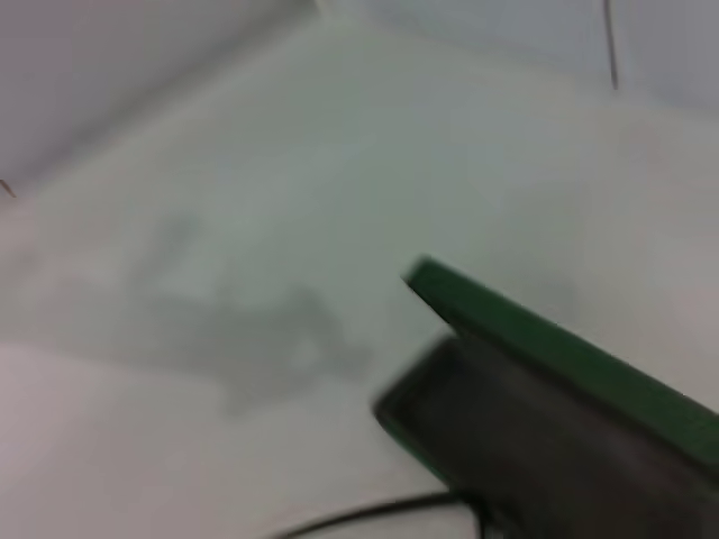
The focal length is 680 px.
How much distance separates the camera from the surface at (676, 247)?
40.2 cm
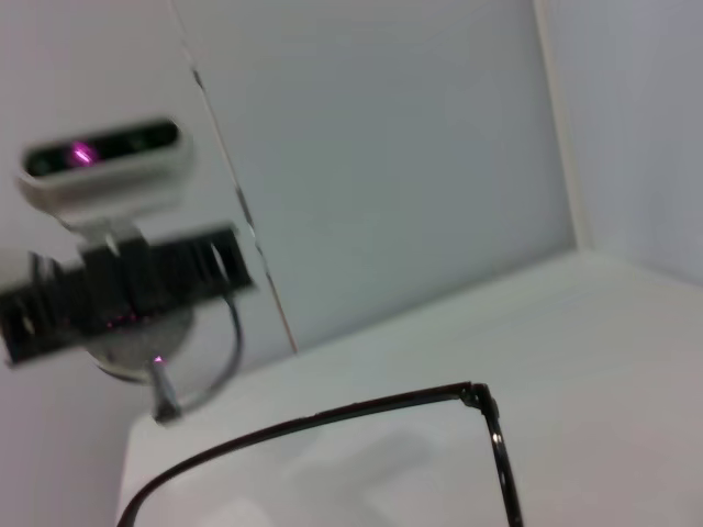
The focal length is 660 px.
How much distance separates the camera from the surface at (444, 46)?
76.6 cm
